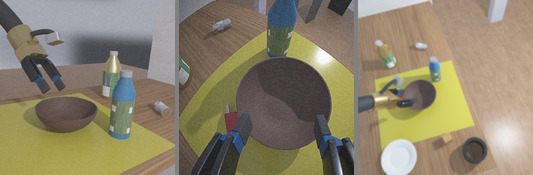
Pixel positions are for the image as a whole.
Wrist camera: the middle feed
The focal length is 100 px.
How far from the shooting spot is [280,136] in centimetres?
17.0

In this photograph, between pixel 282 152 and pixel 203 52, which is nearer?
pixel 282 152

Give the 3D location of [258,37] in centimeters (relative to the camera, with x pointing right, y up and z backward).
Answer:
(-2.9, 14.9, -28.9)

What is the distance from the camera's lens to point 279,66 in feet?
0.686

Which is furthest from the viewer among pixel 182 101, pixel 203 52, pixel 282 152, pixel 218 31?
pixel 218 31

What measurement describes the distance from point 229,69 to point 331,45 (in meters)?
1.583

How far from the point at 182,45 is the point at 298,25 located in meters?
1.629

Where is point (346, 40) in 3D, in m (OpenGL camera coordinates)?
(1.399, 0.893, -1.358)

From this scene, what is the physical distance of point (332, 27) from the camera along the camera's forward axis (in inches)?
58.32

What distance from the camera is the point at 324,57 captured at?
26.0 centimetres

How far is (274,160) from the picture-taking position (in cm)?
17.2

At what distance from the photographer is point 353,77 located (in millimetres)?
235

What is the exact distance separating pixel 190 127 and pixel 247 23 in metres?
0.355

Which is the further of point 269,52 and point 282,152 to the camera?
point 269,52

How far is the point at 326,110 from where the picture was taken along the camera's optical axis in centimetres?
16.0

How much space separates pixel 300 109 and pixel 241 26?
0.323m

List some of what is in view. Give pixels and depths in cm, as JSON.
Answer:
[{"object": "bottle", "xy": [281, 22], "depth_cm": 15.5}, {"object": "battery", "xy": [222, 25], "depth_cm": 28.9}, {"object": "bowl", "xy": [283, 102], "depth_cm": 21.2}, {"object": "plug", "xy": [230, 119], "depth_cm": 19.2}]

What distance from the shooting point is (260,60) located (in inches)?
10.09
